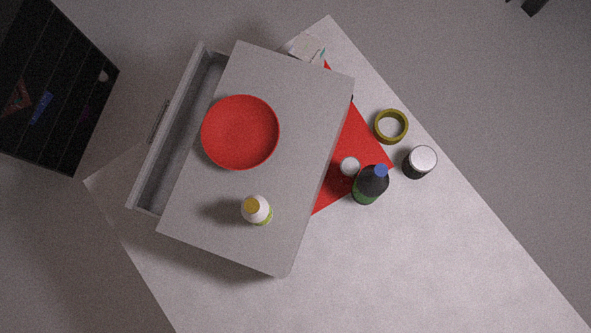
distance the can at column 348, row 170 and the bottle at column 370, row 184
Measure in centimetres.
11.2 cm

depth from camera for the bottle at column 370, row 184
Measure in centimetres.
101.4 cm

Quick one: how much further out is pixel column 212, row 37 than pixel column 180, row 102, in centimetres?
126.6 cm

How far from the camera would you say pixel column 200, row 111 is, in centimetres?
116.4 cm

